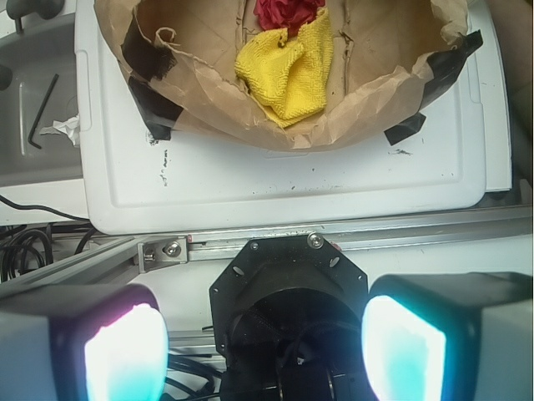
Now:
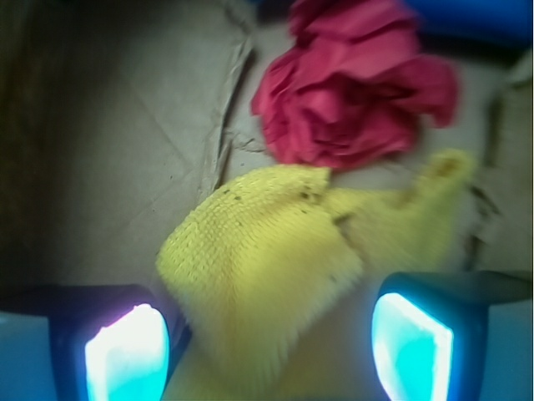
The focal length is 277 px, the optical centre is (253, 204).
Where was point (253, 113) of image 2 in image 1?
[254, 14]
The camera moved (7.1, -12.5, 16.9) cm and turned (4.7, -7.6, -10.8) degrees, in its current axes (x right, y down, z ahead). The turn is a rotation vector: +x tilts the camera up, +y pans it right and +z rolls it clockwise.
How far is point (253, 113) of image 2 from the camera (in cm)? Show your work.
Match in image 1: (254, 14)
Lens distortion: too large to triangulate
Depth ≈ 11.0 cm
